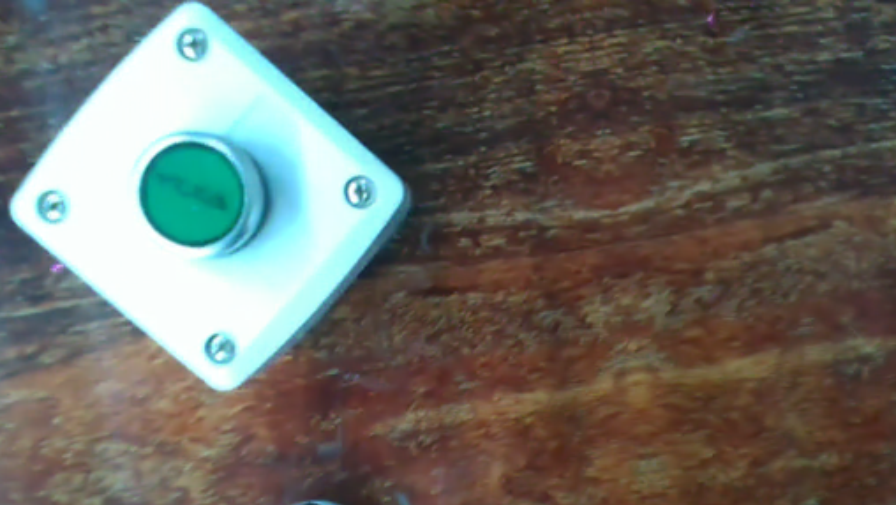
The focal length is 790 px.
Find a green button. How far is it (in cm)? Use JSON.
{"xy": [191, 191], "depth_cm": 18.2}
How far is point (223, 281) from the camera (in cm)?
19.4
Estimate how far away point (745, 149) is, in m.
0.276
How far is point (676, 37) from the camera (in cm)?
27.1
